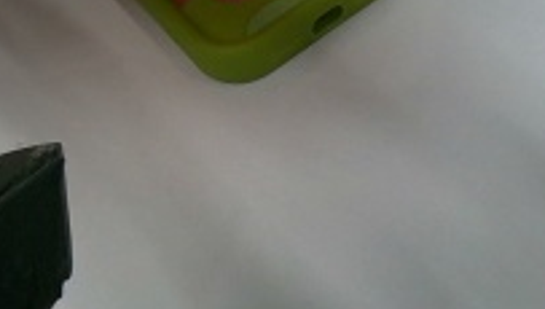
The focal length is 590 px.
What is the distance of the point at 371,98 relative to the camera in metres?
0.16

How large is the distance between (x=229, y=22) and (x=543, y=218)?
100 millimetres

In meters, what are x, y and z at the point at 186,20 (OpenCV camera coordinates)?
(-0.025, -0.040, 0.172)

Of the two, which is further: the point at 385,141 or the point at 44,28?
the point at 44,28

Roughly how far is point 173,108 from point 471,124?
0.08 meters

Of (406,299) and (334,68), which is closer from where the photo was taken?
(406,299)

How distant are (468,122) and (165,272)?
0.09 meters

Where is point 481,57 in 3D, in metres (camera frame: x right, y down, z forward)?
(0.060, -0.028, 0.164)

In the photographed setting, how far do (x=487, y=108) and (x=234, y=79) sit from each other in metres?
0.07

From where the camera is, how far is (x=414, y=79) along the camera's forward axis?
0.538 ft

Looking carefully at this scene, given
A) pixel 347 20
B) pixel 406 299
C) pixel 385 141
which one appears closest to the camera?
pixel 406 299

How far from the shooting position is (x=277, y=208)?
151 mm

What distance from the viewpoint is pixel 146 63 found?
181 mm

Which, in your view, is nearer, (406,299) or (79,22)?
(406,299)

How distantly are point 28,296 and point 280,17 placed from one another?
114 mm

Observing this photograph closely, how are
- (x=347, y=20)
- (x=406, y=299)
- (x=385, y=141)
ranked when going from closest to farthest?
1. (x=406, y=299)
2. (x=385, y=141)
3. (x=347, y=20)

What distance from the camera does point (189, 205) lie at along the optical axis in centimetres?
15.5

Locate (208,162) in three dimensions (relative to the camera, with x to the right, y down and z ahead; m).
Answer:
(-0.017, 0.002, 0.161)

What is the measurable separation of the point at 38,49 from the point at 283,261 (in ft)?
0.36

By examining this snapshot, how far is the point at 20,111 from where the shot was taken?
0.18 meters

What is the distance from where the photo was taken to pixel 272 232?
0.15 m

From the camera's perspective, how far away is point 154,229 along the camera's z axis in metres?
0.15

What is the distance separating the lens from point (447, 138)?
0.15 metres
